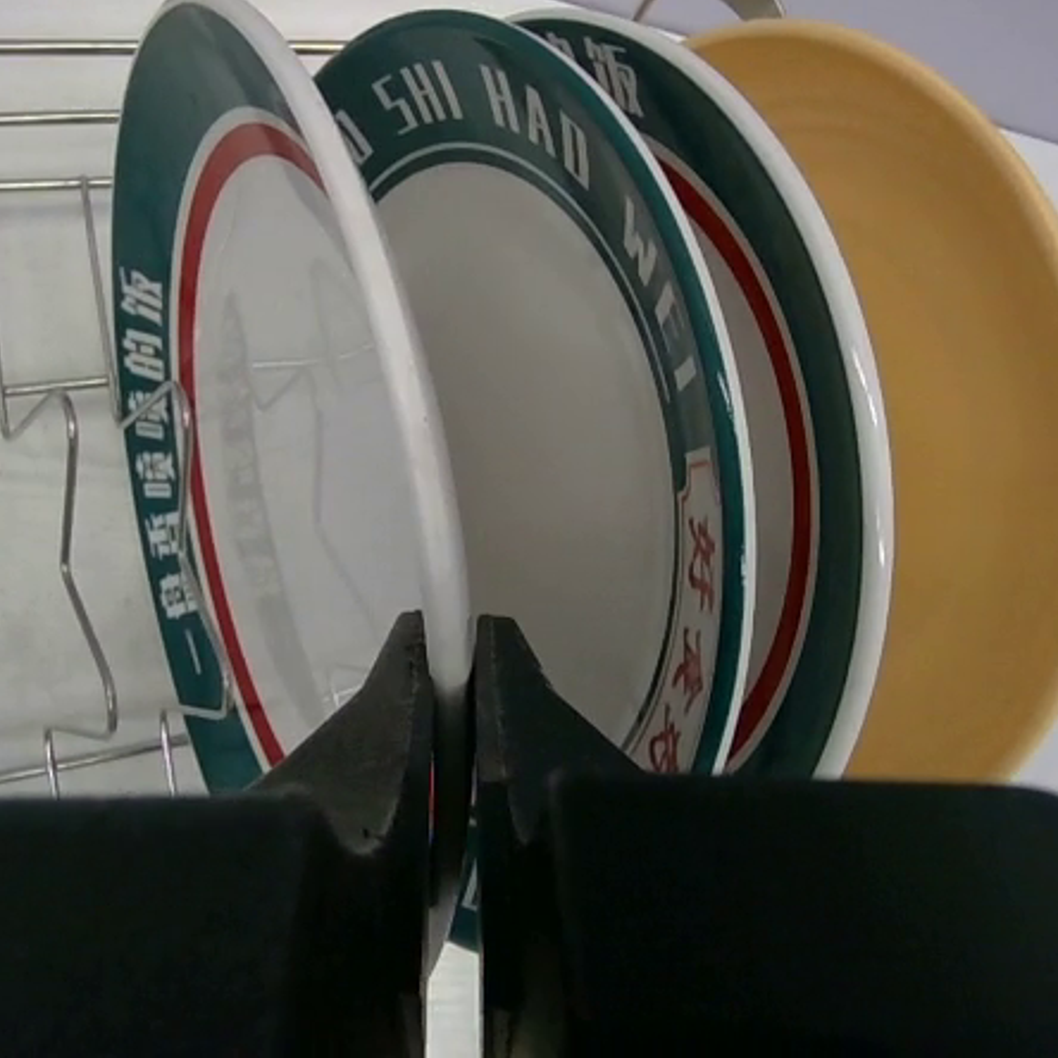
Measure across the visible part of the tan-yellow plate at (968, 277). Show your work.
Actual span ≈ 14.0 cm
Edges: (863, 34), (1022, 761)
Apparent span = √((1022 - 863)² + (761 - 34)²) = 744 px
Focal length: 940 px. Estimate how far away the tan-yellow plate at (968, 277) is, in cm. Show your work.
Distance from the camera = focal length · actual span / apparent span = 940 · 14.0 / 744 = 17.7 cm
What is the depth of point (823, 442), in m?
0.144
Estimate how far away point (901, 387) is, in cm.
19.4
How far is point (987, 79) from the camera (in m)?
0.396
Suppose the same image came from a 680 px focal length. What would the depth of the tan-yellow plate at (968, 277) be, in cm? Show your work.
Distance from the camera = focal length · actual span / apparent span = 680 · 14.0 / 744 = 12.8 cm
